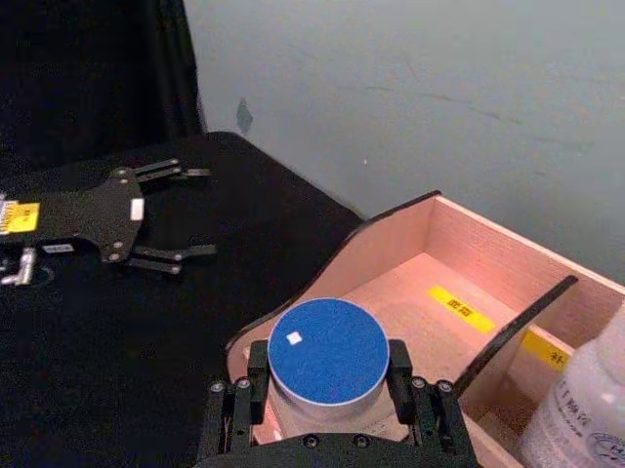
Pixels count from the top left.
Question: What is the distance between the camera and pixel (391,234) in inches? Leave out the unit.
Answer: 11.1

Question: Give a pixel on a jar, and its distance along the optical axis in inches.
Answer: (326,351), 5.8 inches

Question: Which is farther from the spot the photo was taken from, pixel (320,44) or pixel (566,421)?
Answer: pixel (320,44)

